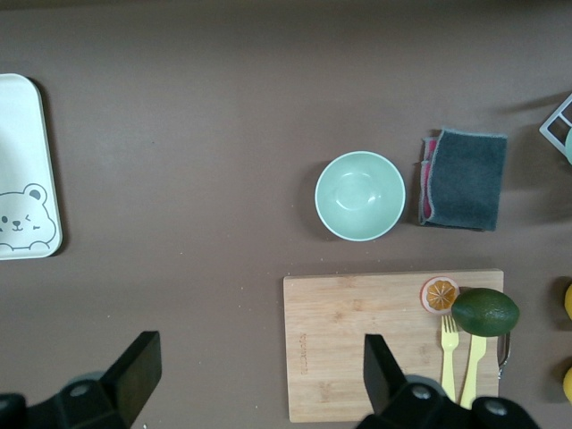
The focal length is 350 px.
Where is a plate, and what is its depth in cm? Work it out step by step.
Position in the image: (30, 228)
Edge pixels: (30, 81), (30, 257)
Size in the image = 257 - 81 = 176 px
Real size ≈ 25.9 cm
Distance from the camera = focal length × real size / size in the image = 350 × 25.9 / 176 = 51.5 cm
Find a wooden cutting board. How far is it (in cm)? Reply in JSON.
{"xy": [331, 310], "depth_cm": 52.2}
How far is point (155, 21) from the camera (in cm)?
48.2
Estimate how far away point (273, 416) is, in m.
0.56
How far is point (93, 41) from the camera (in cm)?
48.6
